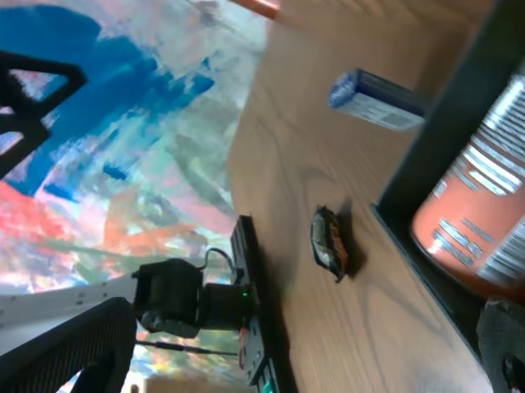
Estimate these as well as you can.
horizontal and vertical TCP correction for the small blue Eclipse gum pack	right: 4.6cm, then up: 2.7cm
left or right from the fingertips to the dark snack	right
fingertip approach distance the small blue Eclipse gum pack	20.2cm
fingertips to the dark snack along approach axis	22.9cm
